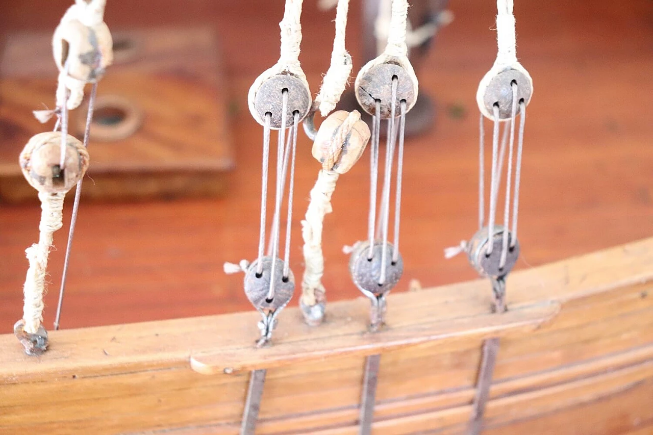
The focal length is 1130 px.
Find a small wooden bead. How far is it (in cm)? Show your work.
Pixel: (82, 49)
Endpoints: (61, 20), (102, 74)
Span in pixels = √((102 - 61)² + (74 - 20)²) = 68 px
Real span ≈ 1.1 cm
Depth = focal length · real span / span in pixels = 1130 · 1.1 / 68 = 18.3 cm
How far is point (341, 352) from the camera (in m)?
0.207
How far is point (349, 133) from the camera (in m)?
0.194
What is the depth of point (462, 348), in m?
0.224
